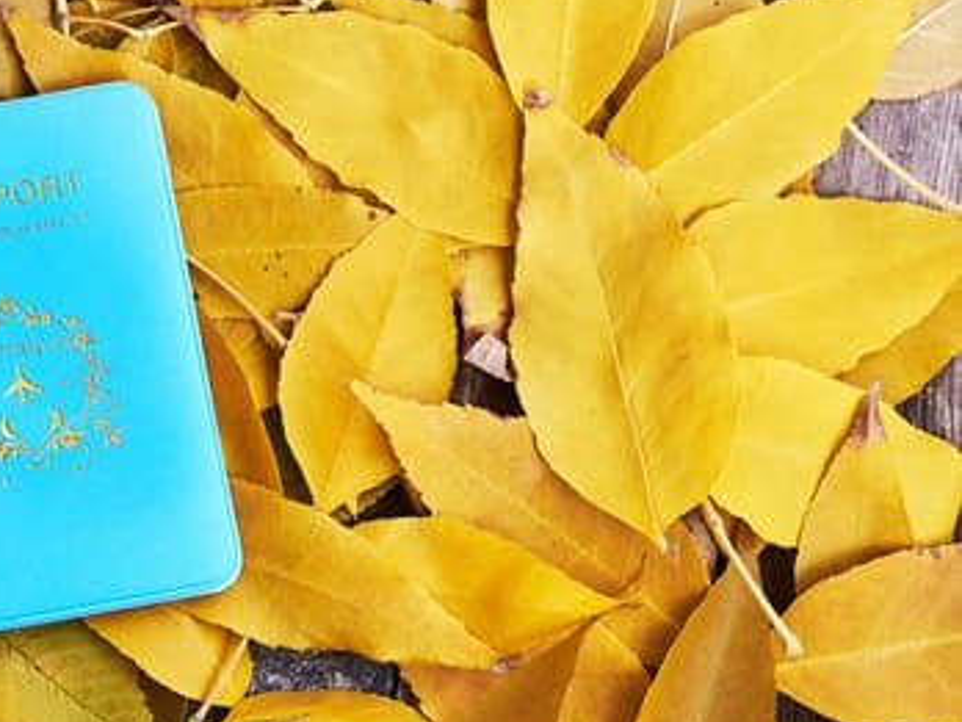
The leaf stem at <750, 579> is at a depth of 71.3 cm.
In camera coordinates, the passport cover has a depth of 72.2 cm.
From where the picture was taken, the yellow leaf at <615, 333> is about 71.7 cm away.
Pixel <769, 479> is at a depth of 72.7 cm.
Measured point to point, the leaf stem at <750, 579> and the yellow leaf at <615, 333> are 7.5 cm apart.
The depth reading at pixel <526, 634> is 71.7 cm.
